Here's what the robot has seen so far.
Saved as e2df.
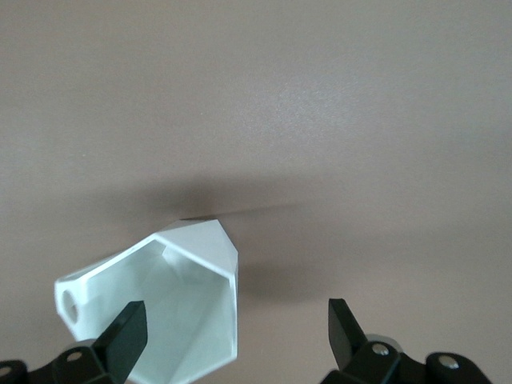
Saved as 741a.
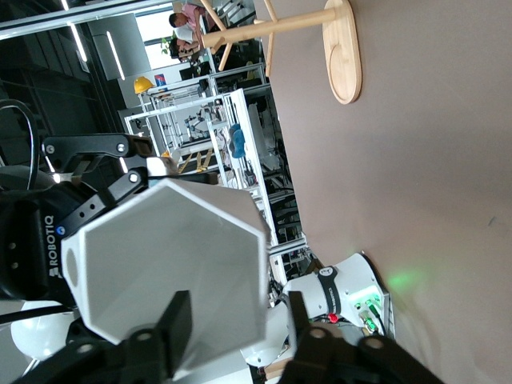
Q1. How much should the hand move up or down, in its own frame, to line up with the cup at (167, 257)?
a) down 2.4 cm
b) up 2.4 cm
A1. b) up 2.4 cm

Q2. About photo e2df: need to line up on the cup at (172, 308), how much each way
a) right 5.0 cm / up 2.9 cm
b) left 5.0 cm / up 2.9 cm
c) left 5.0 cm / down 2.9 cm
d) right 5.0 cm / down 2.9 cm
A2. c) left 5.0 cm / down 2.9 cm

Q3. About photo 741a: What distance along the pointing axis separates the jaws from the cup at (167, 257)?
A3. 0.9 cm.

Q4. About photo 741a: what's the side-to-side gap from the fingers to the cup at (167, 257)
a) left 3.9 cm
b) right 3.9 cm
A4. a) left 3.9 cm

